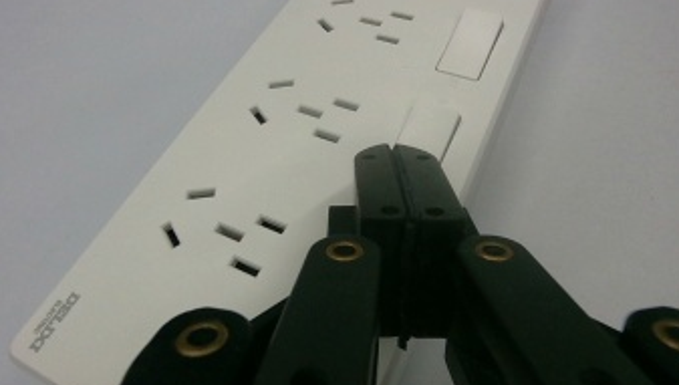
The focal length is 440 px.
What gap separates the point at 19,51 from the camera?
0.210 metres

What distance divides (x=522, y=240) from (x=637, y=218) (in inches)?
1.40

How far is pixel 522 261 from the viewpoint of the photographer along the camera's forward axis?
0.073 meters

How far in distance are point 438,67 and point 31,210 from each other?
0.486 ft

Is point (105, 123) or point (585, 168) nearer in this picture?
point (585, 168)

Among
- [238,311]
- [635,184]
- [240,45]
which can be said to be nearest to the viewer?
[238,311]

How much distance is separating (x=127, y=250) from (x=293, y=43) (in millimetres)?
85

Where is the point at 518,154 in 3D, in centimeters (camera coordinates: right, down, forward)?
(6.0, -1.3, 14.4)

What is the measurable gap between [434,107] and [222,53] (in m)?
0.106

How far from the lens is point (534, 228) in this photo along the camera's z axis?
129 millimetres

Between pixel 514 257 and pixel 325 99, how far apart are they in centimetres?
8.0

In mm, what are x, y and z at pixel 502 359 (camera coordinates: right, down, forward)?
(23, 24, 60)

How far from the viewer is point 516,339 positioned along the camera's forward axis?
0.182ft

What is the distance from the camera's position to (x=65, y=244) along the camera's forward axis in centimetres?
14.7

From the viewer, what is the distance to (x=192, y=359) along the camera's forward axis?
0.187ft

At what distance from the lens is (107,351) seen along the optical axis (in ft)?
0.325

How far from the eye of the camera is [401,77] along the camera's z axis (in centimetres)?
13.6

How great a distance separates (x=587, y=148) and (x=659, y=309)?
0.310 ft

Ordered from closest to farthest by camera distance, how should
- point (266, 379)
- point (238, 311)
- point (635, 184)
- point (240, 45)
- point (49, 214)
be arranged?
1. point (266, 379)
2. point (238, 311)
3. point (635, 184)
4. point (49, 214)
5. point (240, 45)

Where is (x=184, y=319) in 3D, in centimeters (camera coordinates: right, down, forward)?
(-2.2, 1.8, 6.4)

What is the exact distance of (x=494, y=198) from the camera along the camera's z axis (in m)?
0.136

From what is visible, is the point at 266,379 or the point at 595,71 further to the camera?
the point at 595,71

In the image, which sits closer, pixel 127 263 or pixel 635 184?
pixel 127 263
